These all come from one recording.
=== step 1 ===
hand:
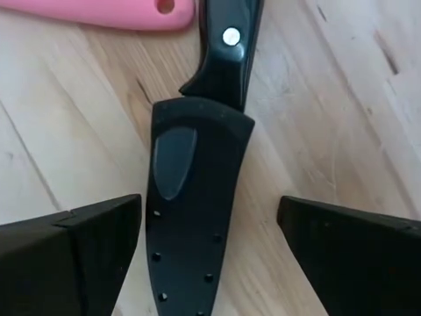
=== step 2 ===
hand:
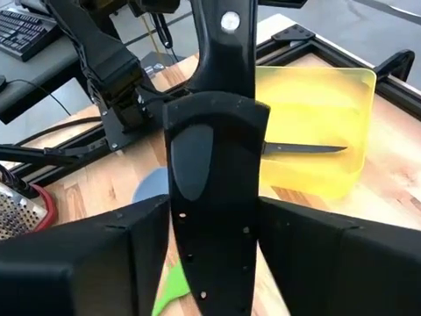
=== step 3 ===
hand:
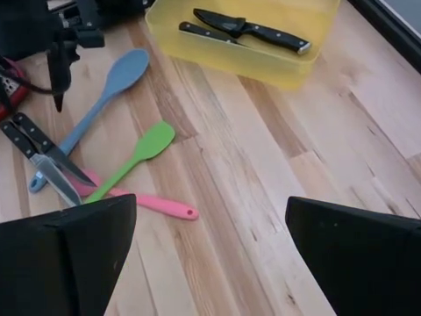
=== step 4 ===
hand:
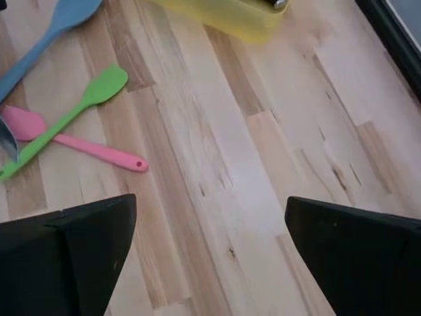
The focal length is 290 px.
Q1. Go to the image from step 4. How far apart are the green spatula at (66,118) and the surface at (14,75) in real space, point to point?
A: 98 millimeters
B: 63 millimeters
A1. A: 98 millimeters

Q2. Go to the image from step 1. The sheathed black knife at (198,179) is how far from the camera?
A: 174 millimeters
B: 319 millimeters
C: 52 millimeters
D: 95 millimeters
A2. D: 95 millimeters

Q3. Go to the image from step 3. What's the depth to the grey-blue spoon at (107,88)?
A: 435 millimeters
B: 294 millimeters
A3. A: 435 millimeters

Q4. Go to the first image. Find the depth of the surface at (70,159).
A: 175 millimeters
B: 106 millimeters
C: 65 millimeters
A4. B: 106 millimeters

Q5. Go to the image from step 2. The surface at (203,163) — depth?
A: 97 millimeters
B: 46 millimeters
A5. A: 97 millimeters

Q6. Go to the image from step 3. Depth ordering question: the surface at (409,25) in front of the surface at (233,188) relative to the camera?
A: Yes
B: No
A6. B: No

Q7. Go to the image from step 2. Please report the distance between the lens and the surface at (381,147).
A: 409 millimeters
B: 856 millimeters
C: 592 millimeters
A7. A: 409 millimeters

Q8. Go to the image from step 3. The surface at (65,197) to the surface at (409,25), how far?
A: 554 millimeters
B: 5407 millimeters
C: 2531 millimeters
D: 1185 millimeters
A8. A: 554 millimeters

